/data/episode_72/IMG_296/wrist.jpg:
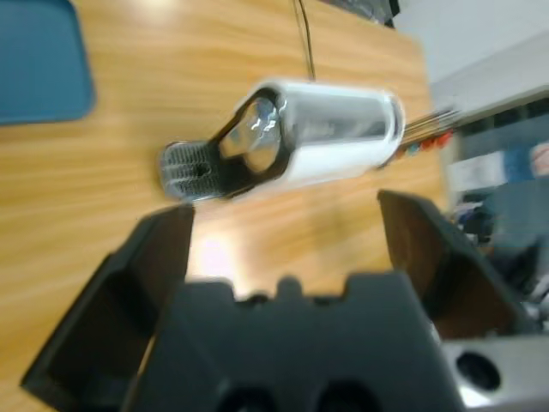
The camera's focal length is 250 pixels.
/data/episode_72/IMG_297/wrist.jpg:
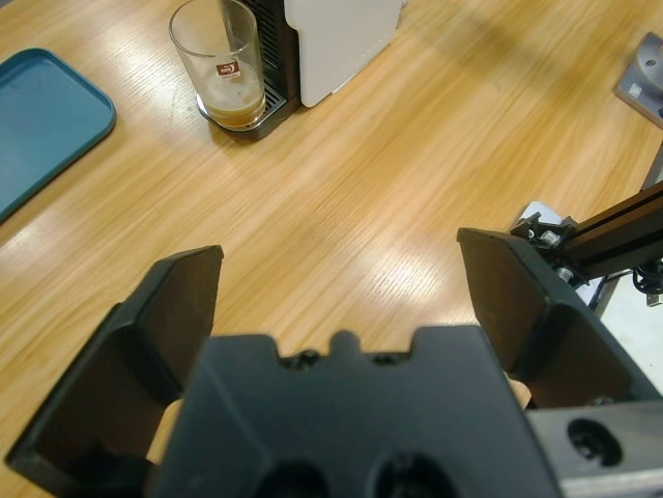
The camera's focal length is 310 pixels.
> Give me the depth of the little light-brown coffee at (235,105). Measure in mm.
301
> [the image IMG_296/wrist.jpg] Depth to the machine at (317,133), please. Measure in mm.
255
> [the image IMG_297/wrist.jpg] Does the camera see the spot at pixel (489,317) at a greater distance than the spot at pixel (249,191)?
no
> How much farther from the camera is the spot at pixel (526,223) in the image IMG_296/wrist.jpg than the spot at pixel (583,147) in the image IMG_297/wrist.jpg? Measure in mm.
1342
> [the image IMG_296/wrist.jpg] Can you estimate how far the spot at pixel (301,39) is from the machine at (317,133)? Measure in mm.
419
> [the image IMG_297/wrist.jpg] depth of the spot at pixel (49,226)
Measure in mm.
303
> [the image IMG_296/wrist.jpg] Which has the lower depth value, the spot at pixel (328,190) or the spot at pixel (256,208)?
spot at pixel (256,208)
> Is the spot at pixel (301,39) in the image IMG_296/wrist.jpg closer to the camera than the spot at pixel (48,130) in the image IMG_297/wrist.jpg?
no
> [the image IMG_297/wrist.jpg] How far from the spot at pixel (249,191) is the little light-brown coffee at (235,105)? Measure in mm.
83
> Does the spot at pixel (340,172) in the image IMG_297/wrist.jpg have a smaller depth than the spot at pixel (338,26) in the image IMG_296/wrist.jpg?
yes
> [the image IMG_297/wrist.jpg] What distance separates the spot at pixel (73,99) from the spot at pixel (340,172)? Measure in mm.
315
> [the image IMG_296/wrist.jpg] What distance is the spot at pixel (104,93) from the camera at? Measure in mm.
326
